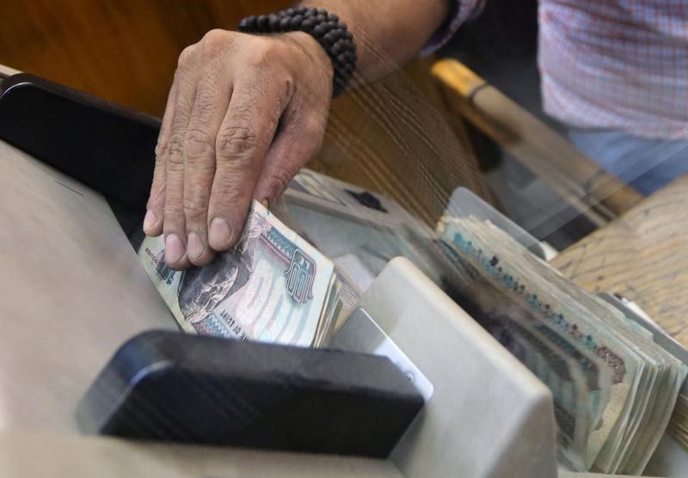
- how long is the black plastic machine part @ (249, 395)
- 5.1 in
- How far apart are the black bead bracelet @ (318, 31) and the bundle of cash @ (254, 287) in real space, point to point?
- 9.3 in
- What's the actual width across the bundle of cash @ (254, 287)?
- 2.6 in
- Is the black bead bracelet @ (318, 31) or is the black plastic machine part @ (249, 395) the farther one from the camera?
- the black bead bracelet
